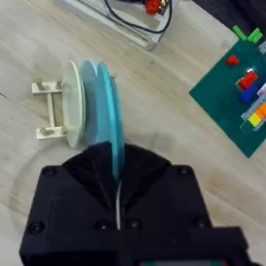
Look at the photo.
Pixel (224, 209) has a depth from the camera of four hundred eighty-two millimetres.
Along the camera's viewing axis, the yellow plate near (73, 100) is three hundred forty-eight millimetres out.
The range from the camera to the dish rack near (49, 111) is three hundred ninety-seven millimetres.
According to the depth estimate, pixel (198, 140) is four hundred seventy-three millimetres from the camera.
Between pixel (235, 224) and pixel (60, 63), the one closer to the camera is pixel (60, 63).
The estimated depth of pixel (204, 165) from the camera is four hundred seventy-four millimetres.
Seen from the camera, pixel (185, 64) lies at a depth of four hundred seventy-two millimetres.
